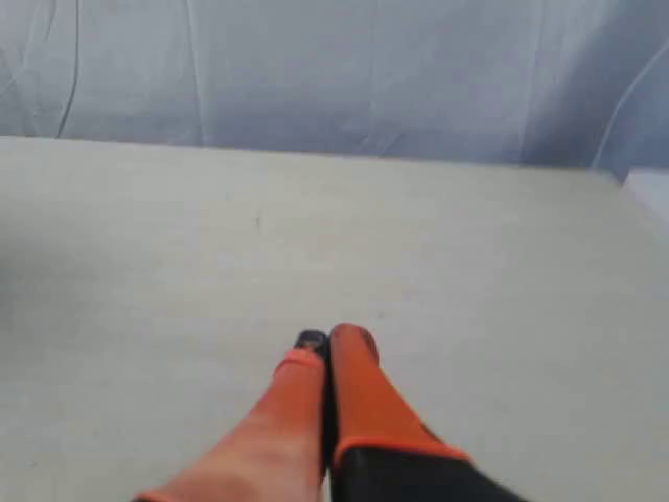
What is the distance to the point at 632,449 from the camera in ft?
1.078

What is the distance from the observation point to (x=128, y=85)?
740mm

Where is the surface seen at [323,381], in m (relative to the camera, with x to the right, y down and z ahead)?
(-0.002, 0.027, 0.091)

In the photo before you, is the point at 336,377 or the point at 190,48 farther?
the point at 190,48

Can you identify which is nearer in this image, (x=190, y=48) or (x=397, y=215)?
(x=397, y=215)

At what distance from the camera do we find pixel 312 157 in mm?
695

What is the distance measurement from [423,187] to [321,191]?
0.129 m

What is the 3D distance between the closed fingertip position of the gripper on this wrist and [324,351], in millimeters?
19

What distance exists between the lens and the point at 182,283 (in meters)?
0.442

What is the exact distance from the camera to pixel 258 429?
75 millimetres

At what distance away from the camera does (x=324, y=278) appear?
461mm

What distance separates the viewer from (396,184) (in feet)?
2.096

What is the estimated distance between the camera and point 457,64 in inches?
26.69

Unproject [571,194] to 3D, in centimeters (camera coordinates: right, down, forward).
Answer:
(29.7, -4.5, 64.8)

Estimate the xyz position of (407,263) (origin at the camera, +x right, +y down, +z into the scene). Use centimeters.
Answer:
(7.1, 3.2, 49.2)

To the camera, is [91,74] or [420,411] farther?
[91,74]

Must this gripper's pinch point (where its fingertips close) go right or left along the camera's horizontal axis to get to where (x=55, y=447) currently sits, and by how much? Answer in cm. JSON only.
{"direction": "left", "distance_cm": 16.2}

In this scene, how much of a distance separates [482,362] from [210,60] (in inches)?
21.19

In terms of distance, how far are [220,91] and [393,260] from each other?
0.393 m

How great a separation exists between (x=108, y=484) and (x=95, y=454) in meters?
0.023

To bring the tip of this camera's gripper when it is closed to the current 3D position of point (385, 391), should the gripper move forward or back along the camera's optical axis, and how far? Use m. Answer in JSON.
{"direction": "back", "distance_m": 0.031}

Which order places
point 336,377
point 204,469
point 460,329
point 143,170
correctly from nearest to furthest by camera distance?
point 204,469 < point 336,377 < point 460,329 < point 143,170

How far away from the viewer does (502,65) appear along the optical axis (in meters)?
0.675

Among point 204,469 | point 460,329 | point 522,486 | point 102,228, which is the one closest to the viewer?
point 204,469

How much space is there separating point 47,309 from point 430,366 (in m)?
0.298

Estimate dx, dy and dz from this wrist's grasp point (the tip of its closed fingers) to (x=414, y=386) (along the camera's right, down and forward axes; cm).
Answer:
(5.7, 7.8, 24.2)
